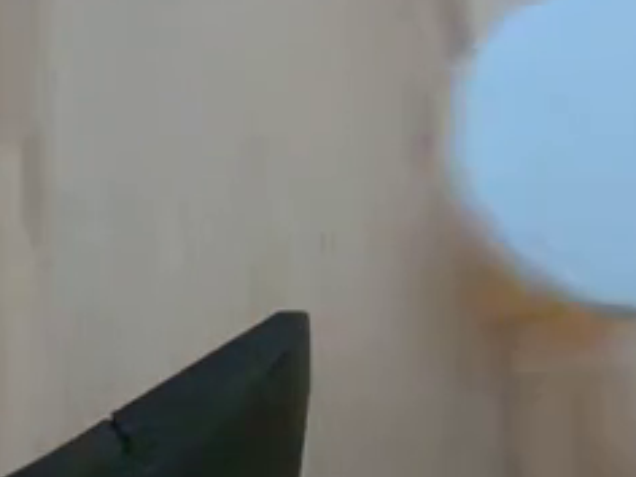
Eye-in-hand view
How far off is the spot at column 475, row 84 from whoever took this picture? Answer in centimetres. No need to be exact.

I'd say 11 centimetres.

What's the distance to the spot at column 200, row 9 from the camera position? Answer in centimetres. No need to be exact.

Looks like 19 centimetres.

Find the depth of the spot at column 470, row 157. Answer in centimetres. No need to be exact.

Depth: 11 centimetres.

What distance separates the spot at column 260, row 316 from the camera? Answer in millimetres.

I'd say 172 millimetres.

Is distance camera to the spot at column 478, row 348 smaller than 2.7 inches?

No.

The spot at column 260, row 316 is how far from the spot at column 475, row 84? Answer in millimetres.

I'd say 78 millimetres.

